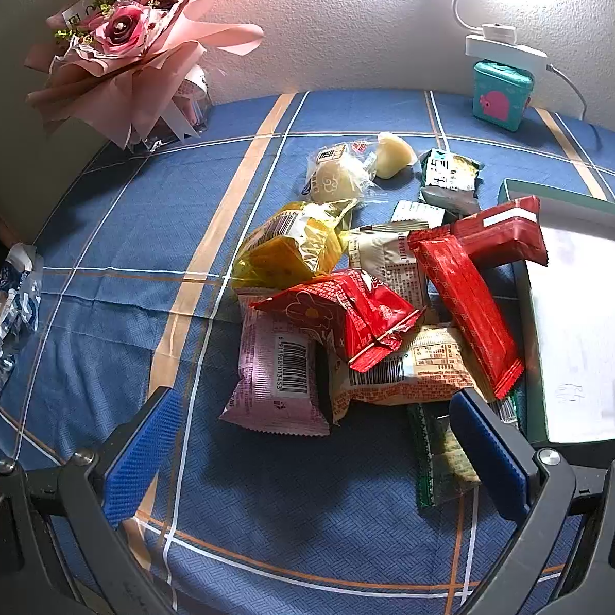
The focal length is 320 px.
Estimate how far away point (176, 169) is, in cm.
38.2
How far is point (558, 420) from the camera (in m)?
0.162
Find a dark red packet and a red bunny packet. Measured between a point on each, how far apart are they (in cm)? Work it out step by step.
Dark red packet: pixel (505, 234), depth ≈ 19.4 cm
Red bunny packet: pixel (345, 309), depth ≈ 15.7 cm
Gap across the image ≈ 13.2 cm
Depth gap = 19.4 - 15.7 = 3.7 cm
Total distance = √(gap across the image² + depth gap²) = √(13.2² + 3.7²) = 13.7 cm
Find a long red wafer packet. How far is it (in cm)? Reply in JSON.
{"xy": [445, 262], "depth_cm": 19.0}
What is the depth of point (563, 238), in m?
0.233
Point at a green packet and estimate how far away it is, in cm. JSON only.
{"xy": [448, 476], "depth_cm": 15.7}
